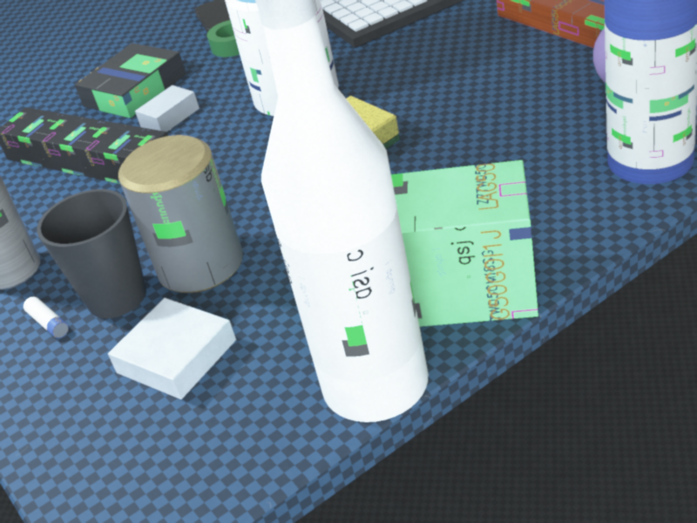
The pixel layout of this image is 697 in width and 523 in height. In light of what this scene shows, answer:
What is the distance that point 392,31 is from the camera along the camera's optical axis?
1115 mm

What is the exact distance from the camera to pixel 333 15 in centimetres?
113.8

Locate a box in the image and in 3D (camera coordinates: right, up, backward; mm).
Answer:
(72,143), at (-266, 114, -982)

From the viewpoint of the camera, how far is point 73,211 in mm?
821

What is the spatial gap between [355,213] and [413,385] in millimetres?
158

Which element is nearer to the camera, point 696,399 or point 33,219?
point 33,219

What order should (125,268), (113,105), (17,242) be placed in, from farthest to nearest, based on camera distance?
(113,105)
(17,242)
(125,268)

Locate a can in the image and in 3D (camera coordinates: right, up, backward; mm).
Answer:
[181,213], at (-127, 37, -776)

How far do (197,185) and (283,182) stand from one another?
209 millimetres

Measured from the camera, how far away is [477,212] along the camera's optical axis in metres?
0.70

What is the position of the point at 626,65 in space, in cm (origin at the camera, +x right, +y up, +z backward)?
(21.2, 14.9, -77.3)

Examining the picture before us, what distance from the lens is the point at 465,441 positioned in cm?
148.7

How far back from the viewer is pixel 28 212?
0.97 m

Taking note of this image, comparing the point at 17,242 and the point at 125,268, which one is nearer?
the point at 125,268

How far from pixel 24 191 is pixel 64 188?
4.3 centimetres

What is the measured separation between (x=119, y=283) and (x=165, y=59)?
0.38m

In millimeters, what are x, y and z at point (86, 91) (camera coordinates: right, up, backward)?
(-280, 181, -1088)

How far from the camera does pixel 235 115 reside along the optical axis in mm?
1038

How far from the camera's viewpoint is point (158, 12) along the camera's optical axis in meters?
1.26
